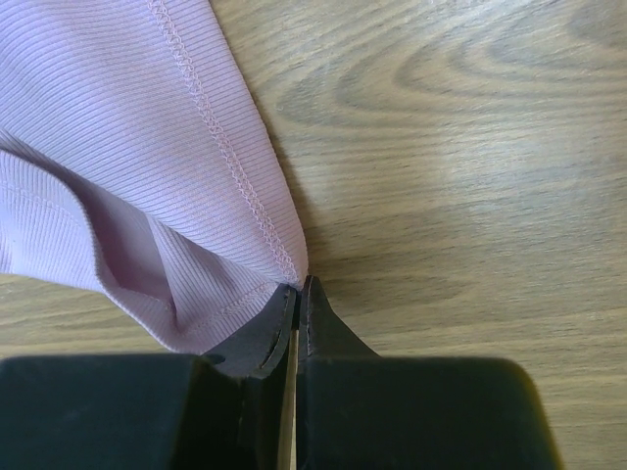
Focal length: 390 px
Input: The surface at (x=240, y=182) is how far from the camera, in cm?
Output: 12.6 cm.
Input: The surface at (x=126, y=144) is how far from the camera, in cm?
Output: 11.6 cm.
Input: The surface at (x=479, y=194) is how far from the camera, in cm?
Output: 12.7 cm.
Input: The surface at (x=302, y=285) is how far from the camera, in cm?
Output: 13.4 cm.
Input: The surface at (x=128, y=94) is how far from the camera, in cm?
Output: 11.5 cm.
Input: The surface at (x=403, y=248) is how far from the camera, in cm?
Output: 14.1 cm.
